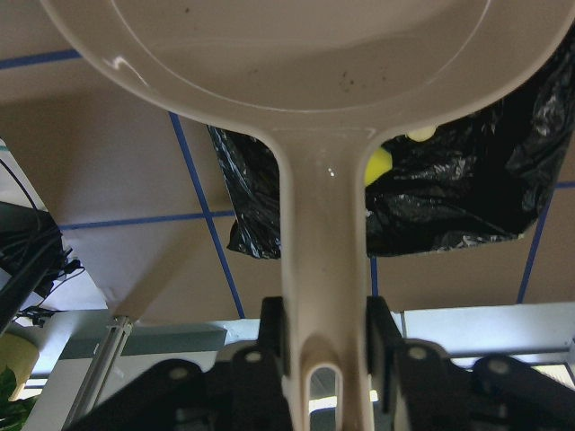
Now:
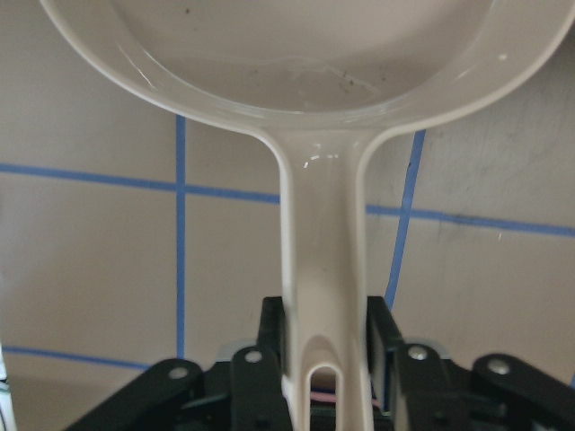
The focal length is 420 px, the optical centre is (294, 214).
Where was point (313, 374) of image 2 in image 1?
moved
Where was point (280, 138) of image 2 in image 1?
moved
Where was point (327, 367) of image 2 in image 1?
moved
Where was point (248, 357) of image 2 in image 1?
on the gripper
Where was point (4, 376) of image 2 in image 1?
out of view
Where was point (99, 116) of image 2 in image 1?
out of view
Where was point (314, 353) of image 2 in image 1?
moved
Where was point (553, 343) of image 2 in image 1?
out of view
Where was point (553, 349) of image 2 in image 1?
out of view
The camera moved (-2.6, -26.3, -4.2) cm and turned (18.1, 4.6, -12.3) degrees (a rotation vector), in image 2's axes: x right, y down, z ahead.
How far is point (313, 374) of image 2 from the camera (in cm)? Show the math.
Match in image 1: it moved, so can't triangulate
Depth by eye ≈ 14.5 cm
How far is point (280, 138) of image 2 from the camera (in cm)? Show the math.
Match in image 1: it moved, so can't triangulate
Depth by eye ≈ 15.0 cm
